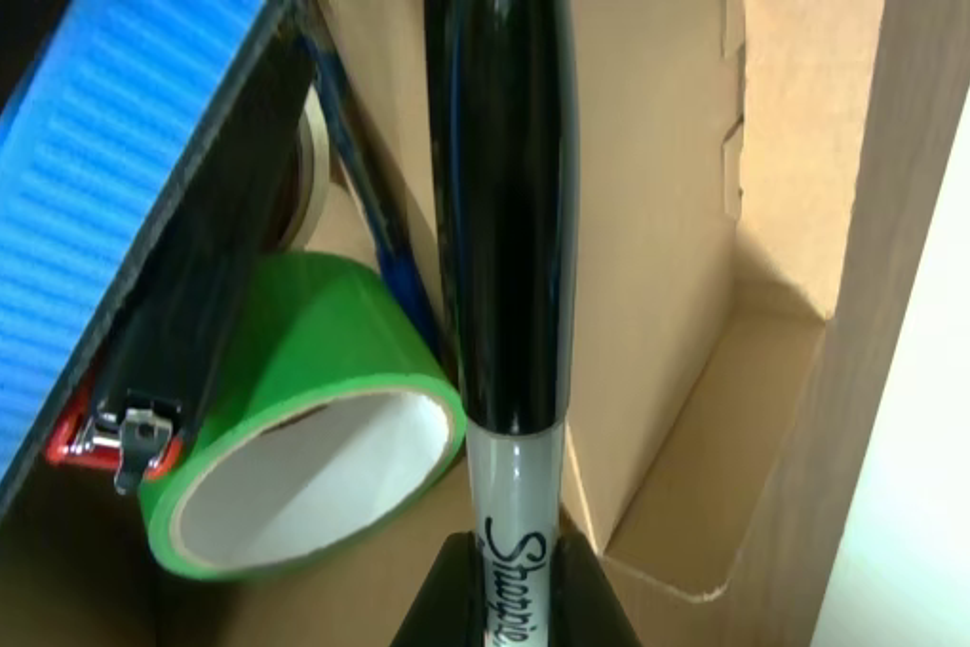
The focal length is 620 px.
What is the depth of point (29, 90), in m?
0.091
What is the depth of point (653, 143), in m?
0.166
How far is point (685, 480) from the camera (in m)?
0.207
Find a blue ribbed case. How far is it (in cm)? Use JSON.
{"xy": [99, 139], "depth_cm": 9.7}
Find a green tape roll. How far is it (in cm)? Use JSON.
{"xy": [328, 440], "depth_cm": 21.3}
